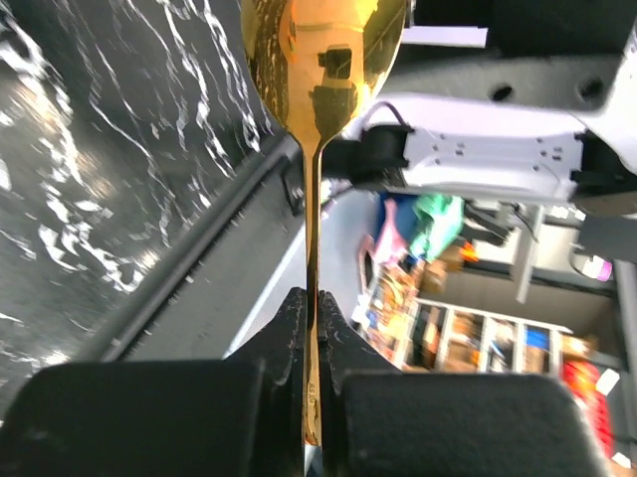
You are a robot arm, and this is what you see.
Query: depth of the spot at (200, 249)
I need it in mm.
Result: About 387 mm
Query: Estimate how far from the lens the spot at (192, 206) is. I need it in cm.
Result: About 36.7 cm
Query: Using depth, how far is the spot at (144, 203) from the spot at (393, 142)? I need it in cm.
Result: About 32.4 cm
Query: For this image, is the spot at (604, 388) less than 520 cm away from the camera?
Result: Yes
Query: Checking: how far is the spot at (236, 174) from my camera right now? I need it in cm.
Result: About 42.3 cm
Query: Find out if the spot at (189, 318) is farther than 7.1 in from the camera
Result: Yes
